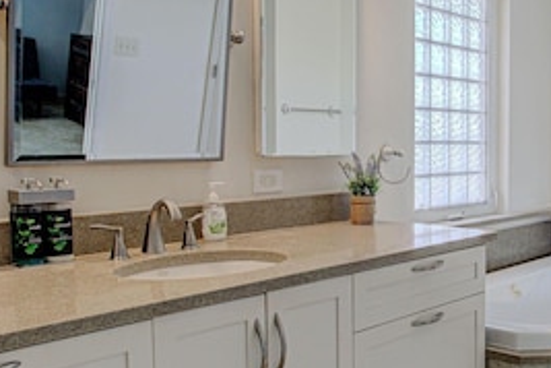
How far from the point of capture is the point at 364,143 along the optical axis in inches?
105

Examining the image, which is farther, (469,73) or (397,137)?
(469,73)

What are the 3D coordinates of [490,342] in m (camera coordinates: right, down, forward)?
(0.74, 0.55, 2.19)

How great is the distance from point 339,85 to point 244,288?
47.8 inches

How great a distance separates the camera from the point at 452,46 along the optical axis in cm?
318

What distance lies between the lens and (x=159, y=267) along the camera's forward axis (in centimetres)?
190

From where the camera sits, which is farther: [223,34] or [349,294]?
[223,34]

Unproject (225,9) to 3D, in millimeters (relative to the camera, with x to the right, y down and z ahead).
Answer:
(-141, -548, 2164)

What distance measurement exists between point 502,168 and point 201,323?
7.96 feet

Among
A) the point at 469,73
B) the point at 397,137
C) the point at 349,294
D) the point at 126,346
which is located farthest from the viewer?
the point at 469,73

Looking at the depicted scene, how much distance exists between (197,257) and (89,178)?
1.17 ft

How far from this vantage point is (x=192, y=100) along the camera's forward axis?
6.99 ft

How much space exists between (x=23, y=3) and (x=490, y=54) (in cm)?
238

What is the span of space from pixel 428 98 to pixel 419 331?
4.76ft

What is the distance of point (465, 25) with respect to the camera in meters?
3.25

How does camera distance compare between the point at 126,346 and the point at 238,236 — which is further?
the point at 238,236

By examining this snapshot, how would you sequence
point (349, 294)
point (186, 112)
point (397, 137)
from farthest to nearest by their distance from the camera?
1. point (397, 137)
2. point (186, 112)
3. point (349, 294)

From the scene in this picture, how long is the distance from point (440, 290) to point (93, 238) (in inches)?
39.2

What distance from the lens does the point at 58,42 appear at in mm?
1861

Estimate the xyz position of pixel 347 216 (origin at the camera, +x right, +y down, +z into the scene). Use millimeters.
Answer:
(288, 124, 2574)

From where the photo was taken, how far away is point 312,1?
2398 millimetres

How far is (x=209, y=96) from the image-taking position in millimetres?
2159

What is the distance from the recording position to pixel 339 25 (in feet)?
8.17
